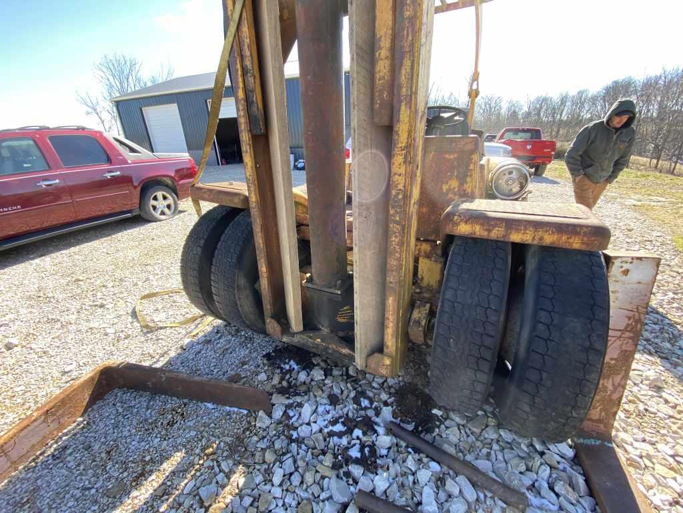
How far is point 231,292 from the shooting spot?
7.25 feet

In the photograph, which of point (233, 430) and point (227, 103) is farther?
point (227, 103)

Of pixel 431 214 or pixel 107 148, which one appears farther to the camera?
pixel 107 148

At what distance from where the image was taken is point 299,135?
54.1 ft

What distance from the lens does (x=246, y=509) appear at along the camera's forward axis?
57.1 inches

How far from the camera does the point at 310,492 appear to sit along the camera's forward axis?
151 cm

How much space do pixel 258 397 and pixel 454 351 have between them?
1221 mm

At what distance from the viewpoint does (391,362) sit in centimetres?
179

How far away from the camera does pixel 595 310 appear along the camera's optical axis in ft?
4.34

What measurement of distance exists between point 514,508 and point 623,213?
7.62 metres

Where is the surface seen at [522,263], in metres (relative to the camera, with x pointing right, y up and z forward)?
(1.02, -0.04, 1.78)

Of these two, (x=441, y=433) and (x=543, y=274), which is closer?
(x=543, y=274)

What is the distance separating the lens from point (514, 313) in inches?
63.0

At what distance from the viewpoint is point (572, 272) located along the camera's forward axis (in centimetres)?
140

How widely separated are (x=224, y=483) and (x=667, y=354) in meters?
3.20

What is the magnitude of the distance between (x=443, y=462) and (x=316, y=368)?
0.99 m

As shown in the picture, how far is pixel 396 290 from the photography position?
1.63 meters

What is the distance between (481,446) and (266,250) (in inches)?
65.7

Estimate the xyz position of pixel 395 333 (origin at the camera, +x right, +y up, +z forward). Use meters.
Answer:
(0.30, -0.43, 1.74)

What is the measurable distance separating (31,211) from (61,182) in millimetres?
581

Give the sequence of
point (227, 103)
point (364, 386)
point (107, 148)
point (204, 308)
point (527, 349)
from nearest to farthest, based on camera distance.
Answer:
point (527, 349) → point (364, 386) → point (204, 308) → point (107, 148) → point (227, 103)

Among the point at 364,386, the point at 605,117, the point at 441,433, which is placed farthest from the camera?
the point at 605,117

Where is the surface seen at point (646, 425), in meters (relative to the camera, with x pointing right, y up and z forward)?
(1.75, -0.97, 1.80)
